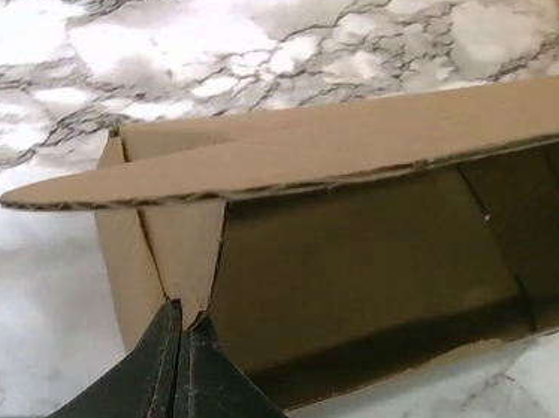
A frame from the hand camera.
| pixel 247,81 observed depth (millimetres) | 272 |
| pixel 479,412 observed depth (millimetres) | 240 |
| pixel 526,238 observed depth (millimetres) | 252 |
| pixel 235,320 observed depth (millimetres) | 210 |
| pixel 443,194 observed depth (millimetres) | 255 |
